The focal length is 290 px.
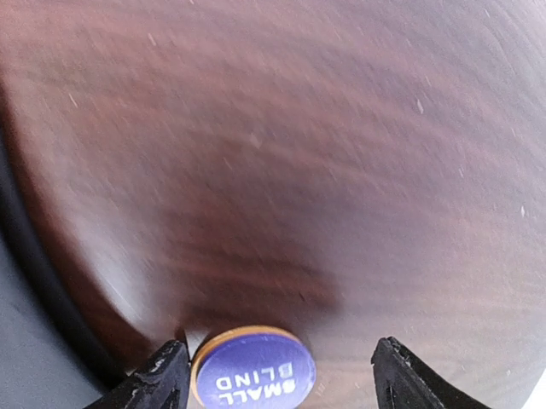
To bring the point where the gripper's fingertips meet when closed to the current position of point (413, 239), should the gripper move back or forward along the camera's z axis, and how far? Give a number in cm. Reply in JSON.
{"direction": "forward", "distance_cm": 1.9}

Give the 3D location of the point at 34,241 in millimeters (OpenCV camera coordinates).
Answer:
(-79, 13, 71)

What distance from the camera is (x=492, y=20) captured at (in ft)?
0.361

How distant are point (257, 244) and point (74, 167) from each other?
0.215 ft

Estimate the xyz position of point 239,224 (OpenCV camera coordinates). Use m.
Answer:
(-0.012, 0.007, 0.092)

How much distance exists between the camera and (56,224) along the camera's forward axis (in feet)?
0.252

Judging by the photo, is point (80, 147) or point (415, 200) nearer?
point (80, 147)

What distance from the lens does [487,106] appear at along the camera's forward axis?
0.114m

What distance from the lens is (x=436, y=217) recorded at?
0.370 ft

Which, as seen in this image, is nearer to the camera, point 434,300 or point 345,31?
point 345,31

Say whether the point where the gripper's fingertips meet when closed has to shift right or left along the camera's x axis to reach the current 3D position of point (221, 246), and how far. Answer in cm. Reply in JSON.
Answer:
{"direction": "left", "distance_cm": 2.0}

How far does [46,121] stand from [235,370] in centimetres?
10.5

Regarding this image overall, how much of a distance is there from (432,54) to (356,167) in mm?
65

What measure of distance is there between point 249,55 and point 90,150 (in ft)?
0.193

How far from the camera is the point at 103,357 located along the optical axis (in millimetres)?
79

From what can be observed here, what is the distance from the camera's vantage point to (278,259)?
0.320 ft

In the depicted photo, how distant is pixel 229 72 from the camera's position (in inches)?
3.32

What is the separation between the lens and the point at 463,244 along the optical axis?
120 mm

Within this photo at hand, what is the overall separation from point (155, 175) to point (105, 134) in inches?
0.85

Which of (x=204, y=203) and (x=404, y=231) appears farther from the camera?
(x=404, y=231)

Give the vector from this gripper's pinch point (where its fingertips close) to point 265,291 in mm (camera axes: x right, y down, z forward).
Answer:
(-6, -24, 6)

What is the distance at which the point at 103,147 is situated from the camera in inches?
3.08

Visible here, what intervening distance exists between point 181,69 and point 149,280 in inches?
2.71

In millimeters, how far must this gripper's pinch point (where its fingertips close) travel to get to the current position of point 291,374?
8

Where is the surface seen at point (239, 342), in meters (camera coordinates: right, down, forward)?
(-0.012, 0.046, 0.087)
